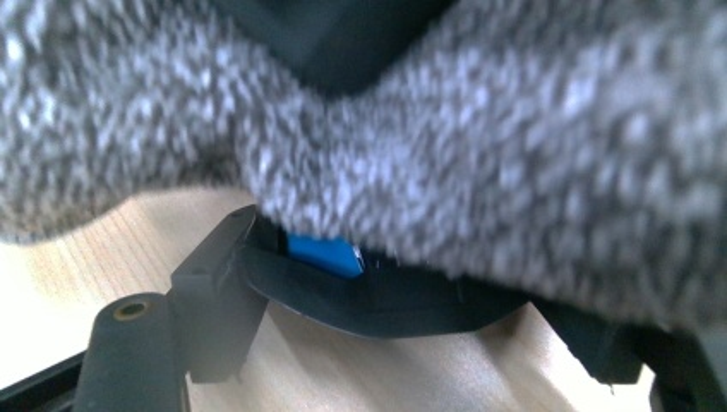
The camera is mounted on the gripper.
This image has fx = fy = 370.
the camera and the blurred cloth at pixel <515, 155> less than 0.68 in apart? No.
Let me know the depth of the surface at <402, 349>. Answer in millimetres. 96 mm.
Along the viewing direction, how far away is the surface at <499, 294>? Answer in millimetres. 69 mm.
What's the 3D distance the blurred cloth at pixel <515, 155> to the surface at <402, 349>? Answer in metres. 0.077 m.
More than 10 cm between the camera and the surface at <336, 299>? No.
